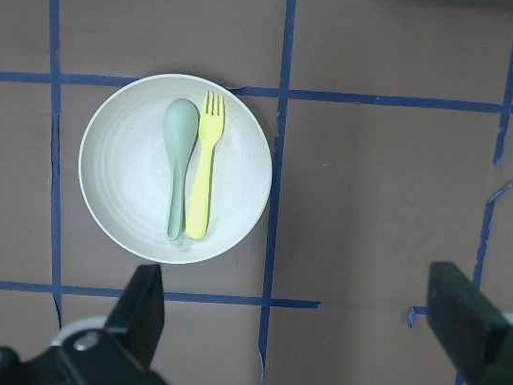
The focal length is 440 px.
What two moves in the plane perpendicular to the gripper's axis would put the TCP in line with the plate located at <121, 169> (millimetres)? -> left 170; down 29
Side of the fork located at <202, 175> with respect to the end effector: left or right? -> left
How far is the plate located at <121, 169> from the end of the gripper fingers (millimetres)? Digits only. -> 358
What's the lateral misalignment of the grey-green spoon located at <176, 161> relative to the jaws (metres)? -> left 0.109
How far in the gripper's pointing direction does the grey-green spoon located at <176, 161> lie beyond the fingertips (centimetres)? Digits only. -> 31.0
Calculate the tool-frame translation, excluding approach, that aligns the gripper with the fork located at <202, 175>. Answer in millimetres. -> left 82; down 33
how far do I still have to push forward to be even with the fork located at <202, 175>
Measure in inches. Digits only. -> 12.1
